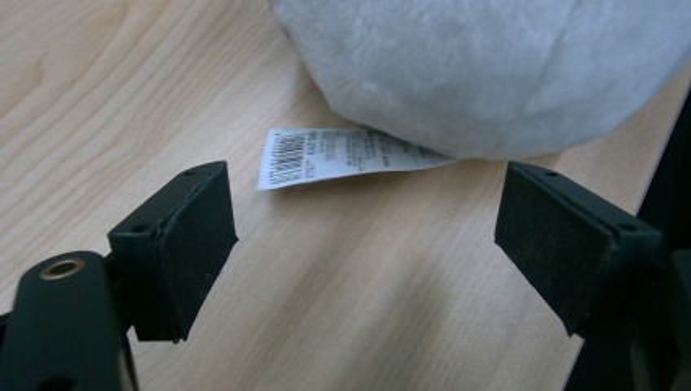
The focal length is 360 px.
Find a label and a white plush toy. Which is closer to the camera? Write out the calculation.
Label: pixel (310, 155), depth ≈ 13.9 cm
White plush toy: pixel (492, 79), depth ≈ 9.0 cm
Depths: 9.0 < 13.9
Answer: white plush toy
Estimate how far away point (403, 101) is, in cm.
10.2
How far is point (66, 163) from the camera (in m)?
0.148
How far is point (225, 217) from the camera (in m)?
0.099
